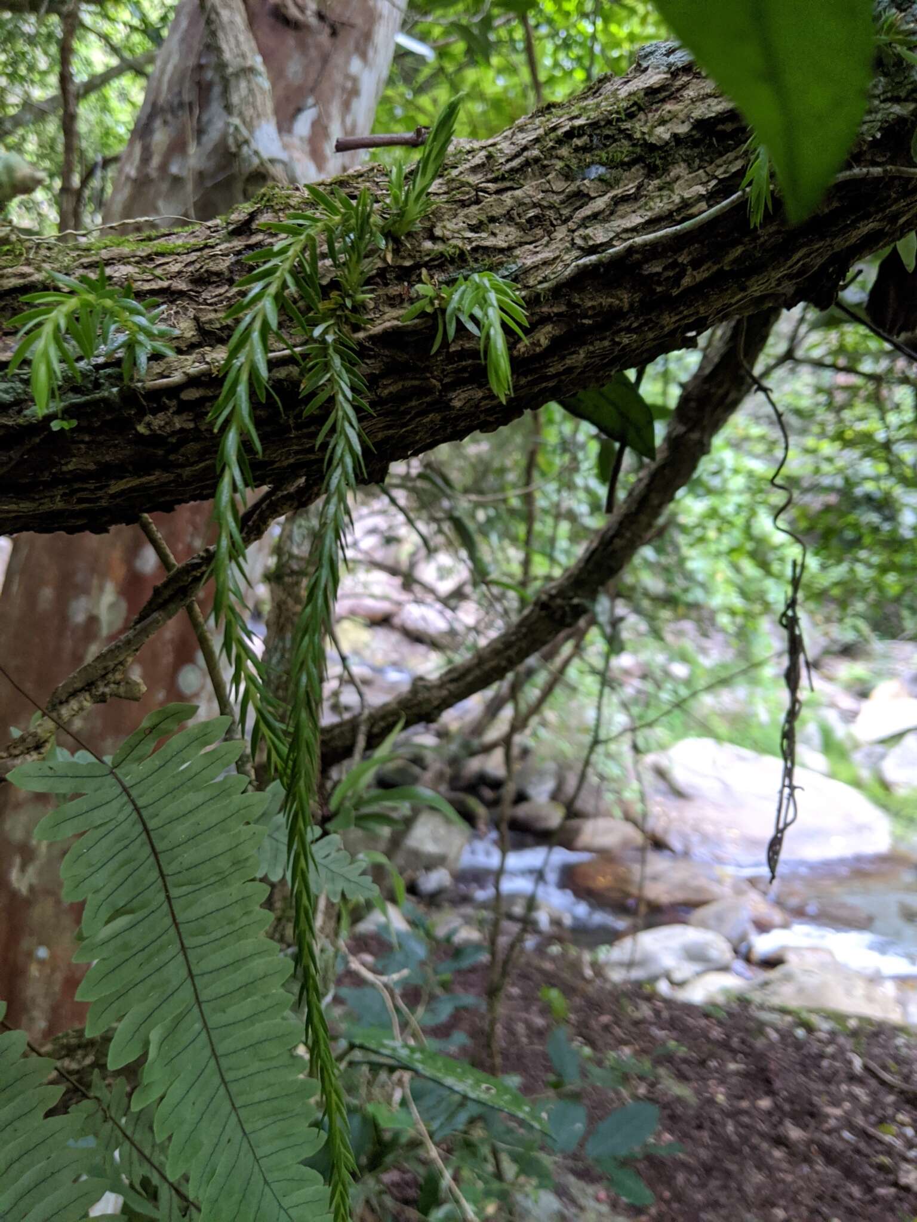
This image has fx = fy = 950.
Measured end to end, the thin branch at (383,141) is approximately 0.075m.
The longest visible dimension of the river rock at (742,807) is 1.122m.
